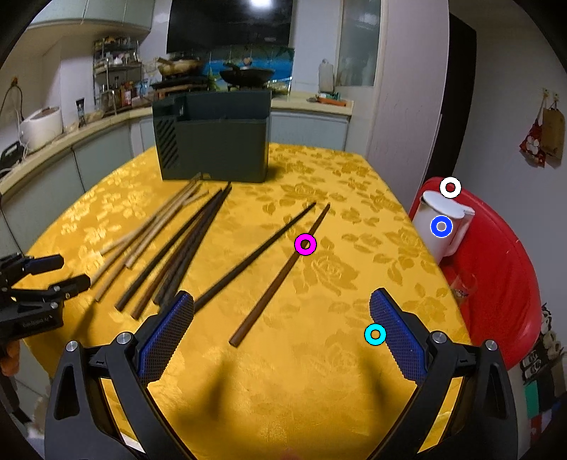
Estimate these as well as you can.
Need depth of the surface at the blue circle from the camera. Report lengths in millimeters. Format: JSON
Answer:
{"answer_mm": 433}
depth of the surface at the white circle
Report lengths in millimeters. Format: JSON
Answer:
{"answer_mm": 541}
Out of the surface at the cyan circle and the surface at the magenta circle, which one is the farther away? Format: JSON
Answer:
{"answer": "surface at the magenta circle"}
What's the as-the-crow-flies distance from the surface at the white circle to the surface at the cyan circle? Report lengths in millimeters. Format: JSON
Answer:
{"answer_mm": 642}
